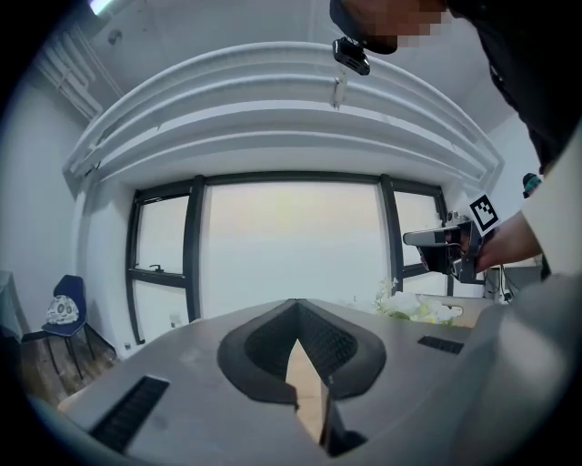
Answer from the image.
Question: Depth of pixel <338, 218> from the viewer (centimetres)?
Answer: 107.7 centimetres

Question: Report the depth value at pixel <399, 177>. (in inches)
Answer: 43.0 inches

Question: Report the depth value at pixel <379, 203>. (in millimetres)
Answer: 1125 millimetres

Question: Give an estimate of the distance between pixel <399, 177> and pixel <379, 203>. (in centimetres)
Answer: 36.2 centimetres

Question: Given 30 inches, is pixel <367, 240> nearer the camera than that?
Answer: no

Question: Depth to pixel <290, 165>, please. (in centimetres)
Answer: 97.8 centimetres

